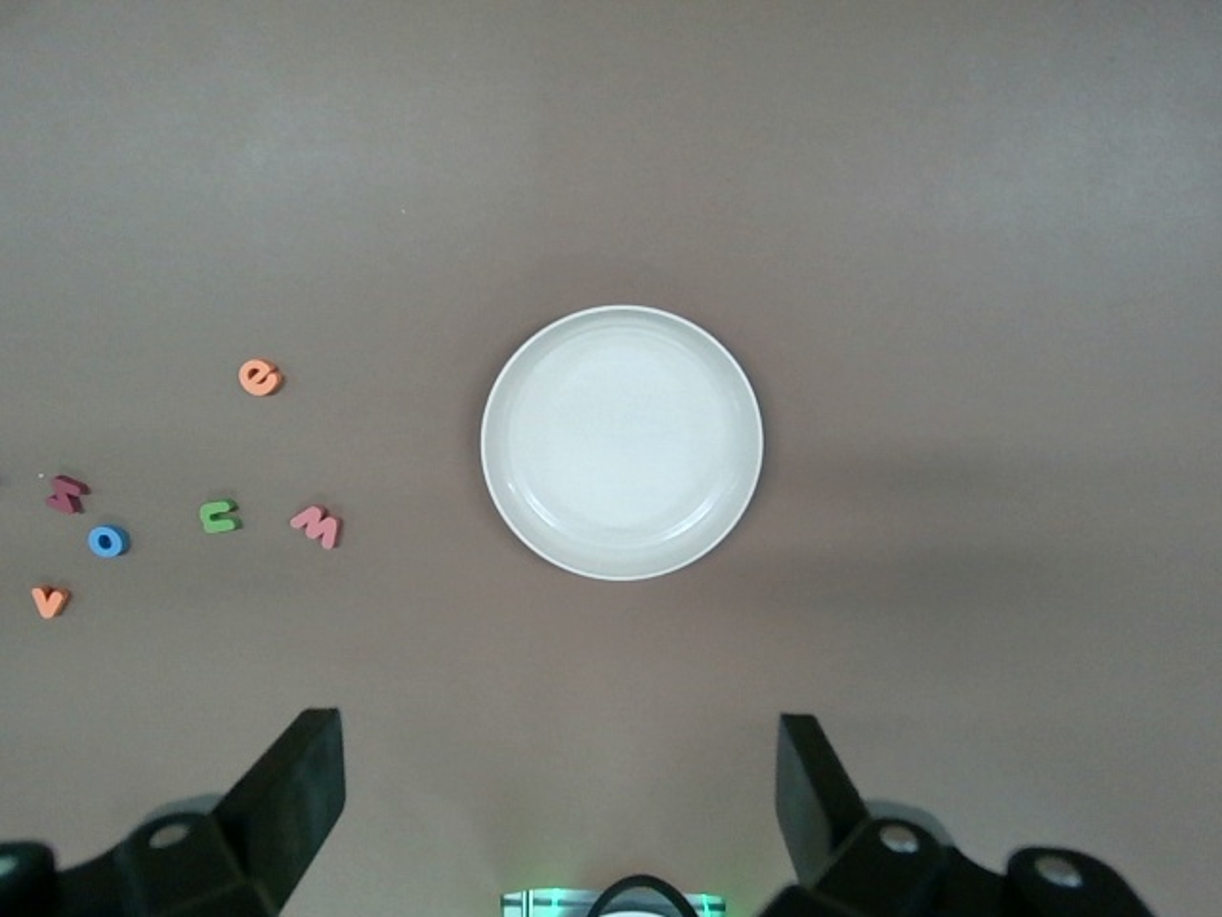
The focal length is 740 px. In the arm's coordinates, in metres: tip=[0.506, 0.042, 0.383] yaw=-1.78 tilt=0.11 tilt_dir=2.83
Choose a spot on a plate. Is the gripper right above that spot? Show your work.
Plate: pixel (621, 440)
Going straight down, the gripper lands at: (600, 427)
Gap right in the image ≈ 0.014 m
Gap up in the image ≈ -0.010 m
Image right, in the arm's axes = (cos(yaw), sin(yaw)) = (cos(-1.78), sin(-1.78)) = (-0.208, -0.978)
Image up, in the arm's axes = (-sin(yaw), cos(yaw)) = (0.978, -0.208)
Move = gap right × image right + gap up × image up = 0.014 × (-0.208, -0.978) + (-0.010) × (0.978, -0.208) = (-0.013, -0.012) m
Target = tip + move = (0.506, 0.042) + (-0.013, -0.012) = (0.493, 0.030) m
Distance to move = √((-0.013)² + (-0.012)²) = 0.018 m
Lined up (within 0.02 m)? 0.018 < 0.02, so yes
